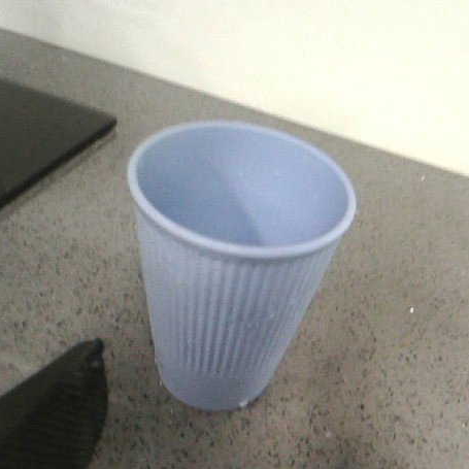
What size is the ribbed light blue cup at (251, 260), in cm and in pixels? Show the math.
Actual span ≈ 11.6 cm
Edges: (231, 122), (270, 379)
Apparent span = √((270 - 231)² + (379 - 122)²) = 260 px
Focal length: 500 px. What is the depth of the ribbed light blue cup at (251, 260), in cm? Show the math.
Depth = focal length × actual span / apparent span = 500 × 11.6 / 260 = 22.3 cm
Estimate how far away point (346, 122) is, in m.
0.462
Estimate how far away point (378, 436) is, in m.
0.239
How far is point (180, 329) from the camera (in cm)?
19.0
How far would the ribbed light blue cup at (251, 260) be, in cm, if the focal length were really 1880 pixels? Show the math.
Depth = focal length × actual span / apparent span = 1880 × 11.6 / 260 = 83.9 cm
